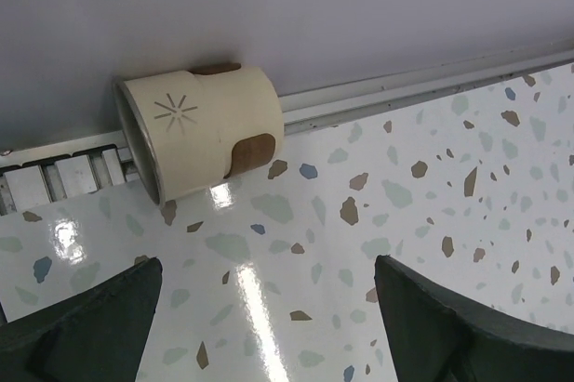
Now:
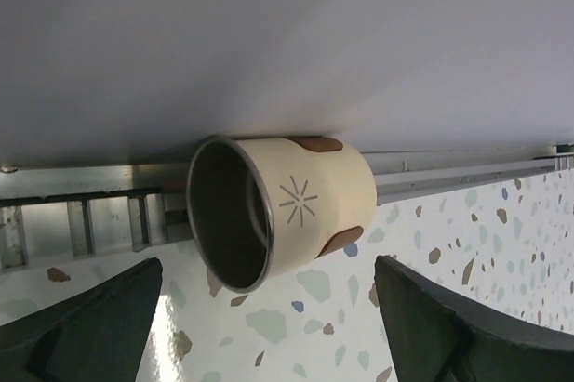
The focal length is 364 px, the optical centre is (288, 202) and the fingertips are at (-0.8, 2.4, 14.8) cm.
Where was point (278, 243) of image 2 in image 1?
[161, 154]
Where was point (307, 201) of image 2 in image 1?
[185, 111]
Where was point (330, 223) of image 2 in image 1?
[220, 130]
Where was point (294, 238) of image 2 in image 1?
[179, 145]
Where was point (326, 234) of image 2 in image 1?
[218, 141]
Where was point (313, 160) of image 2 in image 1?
[198, 81]
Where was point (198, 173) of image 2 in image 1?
[127, 120]
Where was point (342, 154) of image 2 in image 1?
[238, 73]
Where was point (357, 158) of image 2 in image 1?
[256, 74]
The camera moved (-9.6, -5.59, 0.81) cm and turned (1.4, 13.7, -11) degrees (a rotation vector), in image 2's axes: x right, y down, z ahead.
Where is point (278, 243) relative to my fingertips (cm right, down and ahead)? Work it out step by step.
In image 1: (161, 154)
Lens distortion: small
Without the rotation = (161, 154) rotated by (-1.4, -13.7, 11) degrees = (66, 123)
Disparity in x = 66 - 278 = -212 px
Pixels from centre = 66 - 288 = -222 px
Depth = (focal length * move right - pixels from centre * move ahead) / disparity = (364 * (-9.6) - (-222) * 0.81) / (-212) = (-3494.4 - (-179.82)) / (-212) = -3314.58 / (-212) = 15.6 cm
Right of the camera = (x - centre x) * depth / focal length = (278 - 288) * 15.6 / 364 = -0.4 cm
Down from the camera = (y - centre y) * depth / focal length = (243 - 202) * 15.6 / 364 = 1.8 cm
Offset = (right, down, depth) - fingertips = (-0.4, 1.8, 15.6) - (-0.8, 2.4, 14.8) = (0.4, -0.6, 0.8) cm
Would closing now pinch that exact spot? maybe
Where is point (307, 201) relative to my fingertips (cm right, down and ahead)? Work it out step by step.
In image 1: (185, 111)
Lens distortion: small
Without the rotation = (185, 111) rotated by (-1.4, -13.7, 11) degrees = (105, 84)
Disparity in x = 105 - 307 = -202 px
Pixels from centre = 105 - 288 = -183 px
Depth = (focal length * move right - pixels from centre * move ahead) / disparity = (364 * (-9.6) - (-183) * 0.81) / (-202) = (-3494.4 - (-148.23)) / (-202) = -3346.17 / (-202) = 16.6 cm
Right of the camera = (x - centre x) * depth / focal length = (307 - 288) * 16.6 / 364 = 0.9 cm
Down from the camera = (y - centre y) * depth / focal length = (201 - 202) * 16.6 / 364 = 0.0 cm
Offset = (right, down, depth) - fingertips = (0.9, 0.0, 16.6) - (-0.8, 2.4, 14.8) = (1.7, -2.4, 1.8) cm
Would closing now pinch that exact spot? no
